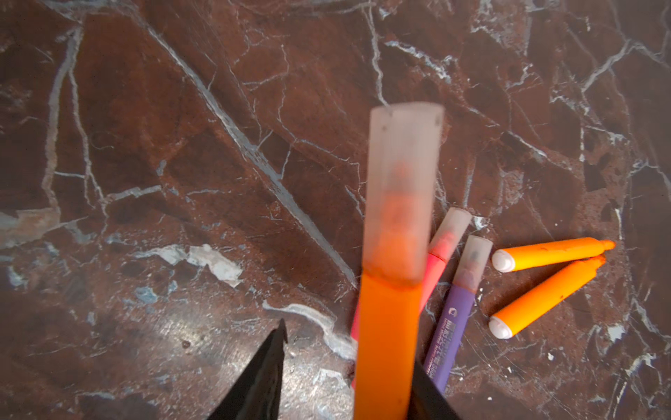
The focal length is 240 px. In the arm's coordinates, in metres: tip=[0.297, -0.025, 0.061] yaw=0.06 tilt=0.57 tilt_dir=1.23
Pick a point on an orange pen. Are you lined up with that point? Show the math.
Orange pen: at (513, 318)
Spot straight below the gripper: (332, 345)
Offset right in the image ≈ 0.143 m
Offset up in the image ≈ -0.019 m, after correcting for the viewing angle (in raw pixels, the point is above the landing spot)
Image right, in the arm's axes = (cos(yaw), sin(yaw)) = (cos(0.06), sin(0.06)) = (0.998, 0.060)
Image up, in the arm's axes = (-sin(yaw), cos(yaw)) = (-0.060, 0.998)
Move = offset right × image right + offset up × image up = 0.143 × (0.998, 0.060) + (-0.019) × (-0.060, 0.998) = (0.144, -0.010) m
Target = tip + move = (0.297, -0.025) + (0.144, -0.010) = (0.441, -0.035) m
Distance to move = √(0.144² + (-0.010)²) = 0.144 m
Lined up (within 0.02 m)? 0.144 ≥ 0.02, so no
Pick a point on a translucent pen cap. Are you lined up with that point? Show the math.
Translucent pen cap: at (451, 231)
Spot straight below the gripper: (332, 345)
Offset right in the image ≈ 0.092 m
Offset up in the image ≈ 0.040 m
Image right, in the arm's axes = (cos(yaw), sin(yaw)) = (cos(0.06), sin(0.06)) = (0.998, 0.060)
Image up, in the arm's axes = (-sin(yaw), cos(yaw)) = (-0.060, 0.998)
Move = offset right × image right + offset up × image up = 0.092 × (0.998, 0.060) + 0.040 × (-0.060, 0.998) = (0.089, 0.045) m
Target = tip + move = (0.297, -0.025) + (0.089, 0.045) = (0.386, 0.020) m
Distance to move = √(0.089² + 0.045²) = 0.100 m
Lined up (within 0.02 m)? 0.100 ≥ 0.02, so no
